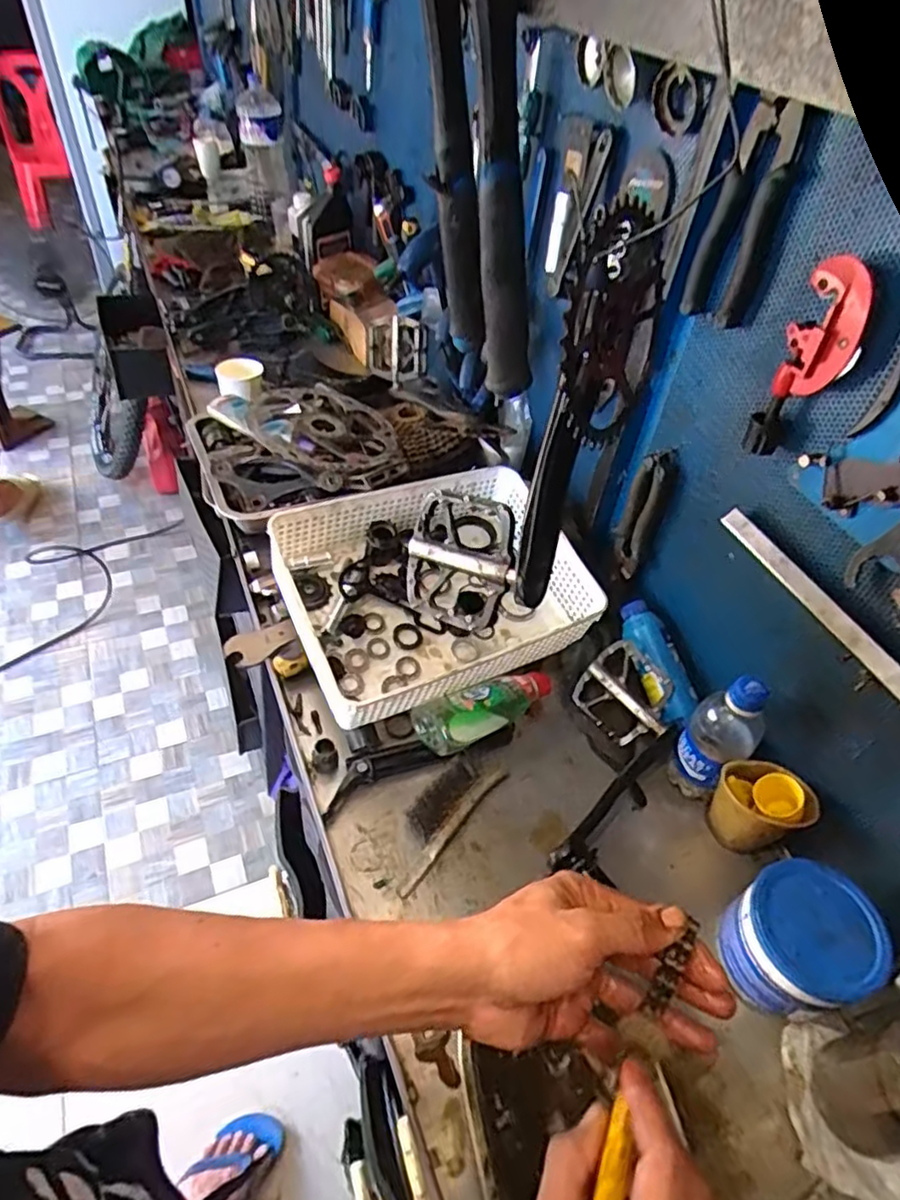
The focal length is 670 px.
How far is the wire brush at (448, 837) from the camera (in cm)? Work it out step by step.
Edge pixels: (501, 768), (397, 896)
Physical span parallel to the image plane ≈ 16.2 cm
Span in pixels = sqrt((501 - 397)^2 + (896 - 768)^2) = 165 px
Distance from the camera = focal length * physical span / span in pixels = 670 * 16.2 / 165 = 65.8 cm
